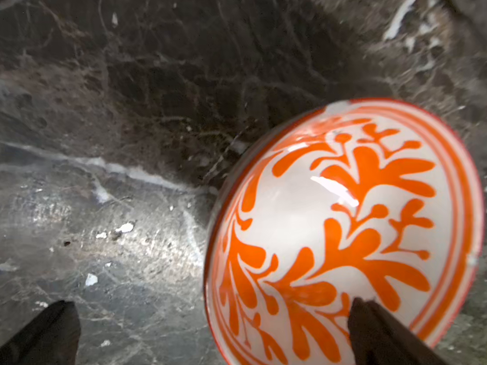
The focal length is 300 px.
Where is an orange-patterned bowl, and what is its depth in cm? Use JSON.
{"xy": [349, 210], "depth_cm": 15.3}
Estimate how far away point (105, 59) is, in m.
0.135
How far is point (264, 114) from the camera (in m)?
0.154
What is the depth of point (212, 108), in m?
0.148
